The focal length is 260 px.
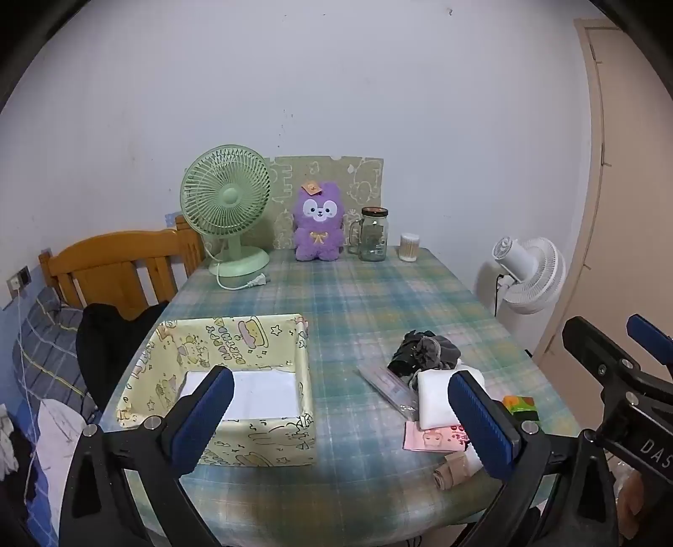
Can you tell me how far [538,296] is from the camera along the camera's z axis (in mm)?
642

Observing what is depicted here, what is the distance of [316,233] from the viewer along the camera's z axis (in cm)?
66.4

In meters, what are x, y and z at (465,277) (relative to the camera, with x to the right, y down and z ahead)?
(0.487, -0.064, 0.916)

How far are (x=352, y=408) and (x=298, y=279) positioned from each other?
36.7 cm

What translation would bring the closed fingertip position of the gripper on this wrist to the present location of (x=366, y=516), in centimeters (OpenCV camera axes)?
(2.7, 18.2, 5.2)

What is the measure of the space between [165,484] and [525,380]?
454 mm

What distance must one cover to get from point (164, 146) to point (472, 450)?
0.976 meters

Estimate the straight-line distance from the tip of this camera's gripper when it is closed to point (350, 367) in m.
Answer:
0.250

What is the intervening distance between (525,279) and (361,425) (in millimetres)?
766

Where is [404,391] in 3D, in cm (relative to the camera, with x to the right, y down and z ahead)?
(8.1, 12.1, 30.1)

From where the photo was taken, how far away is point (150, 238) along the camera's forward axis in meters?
0.657

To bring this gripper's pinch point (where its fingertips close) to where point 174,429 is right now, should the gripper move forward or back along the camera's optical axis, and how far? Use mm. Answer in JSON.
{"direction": "back", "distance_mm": 72}

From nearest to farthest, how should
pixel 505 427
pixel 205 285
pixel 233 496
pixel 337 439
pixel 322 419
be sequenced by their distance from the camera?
pixel 505 427 → pixel 233 496 → pixel 337 439 → pixel 322 419 → pixel 205 285

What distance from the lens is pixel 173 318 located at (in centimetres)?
45.3

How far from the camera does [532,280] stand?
68.3cm

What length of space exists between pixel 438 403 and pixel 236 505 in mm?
248

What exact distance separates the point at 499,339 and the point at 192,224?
67.0 cm

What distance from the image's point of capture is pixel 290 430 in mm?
185

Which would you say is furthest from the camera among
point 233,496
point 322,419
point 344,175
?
point 344,175

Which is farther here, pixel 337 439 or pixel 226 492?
pixel 337 439

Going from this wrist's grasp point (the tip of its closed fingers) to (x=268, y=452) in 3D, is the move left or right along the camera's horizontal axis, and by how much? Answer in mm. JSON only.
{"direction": "left", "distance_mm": 66}

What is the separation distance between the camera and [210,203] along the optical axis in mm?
477

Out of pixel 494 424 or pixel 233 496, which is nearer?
pixel 494 424

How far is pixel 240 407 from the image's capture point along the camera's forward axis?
28.8 cm

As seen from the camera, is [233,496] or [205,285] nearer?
[233,496]

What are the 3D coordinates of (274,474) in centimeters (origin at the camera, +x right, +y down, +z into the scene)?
(-6.9, 19.2, 22.1)

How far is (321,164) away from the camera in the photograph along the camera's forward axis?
26.40 inches
